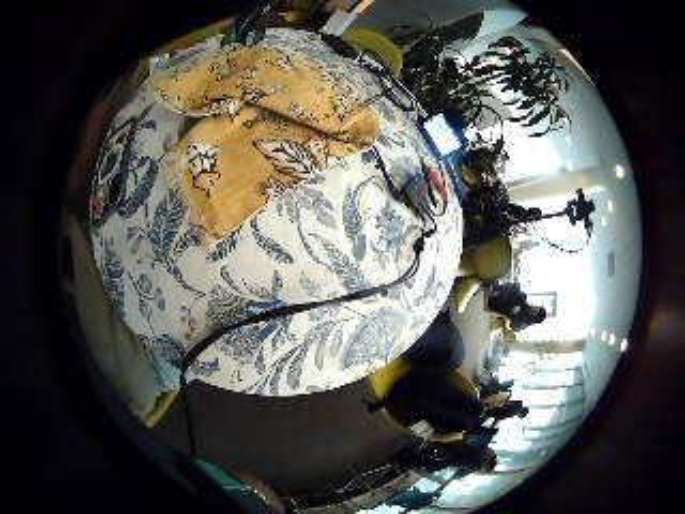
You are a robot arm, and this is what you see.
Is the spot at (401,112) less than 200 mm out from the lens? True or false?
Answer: false
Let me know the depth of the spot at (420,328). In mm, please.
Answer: 271 mm
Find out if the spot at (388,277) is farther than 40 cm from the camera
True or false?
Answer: false
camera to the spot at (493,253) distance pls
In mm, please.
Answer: 1151 mm
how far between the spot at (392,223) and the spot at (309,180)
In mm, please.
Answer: 144 mm
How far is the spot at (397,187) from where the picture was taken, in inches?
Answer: 11.1 in
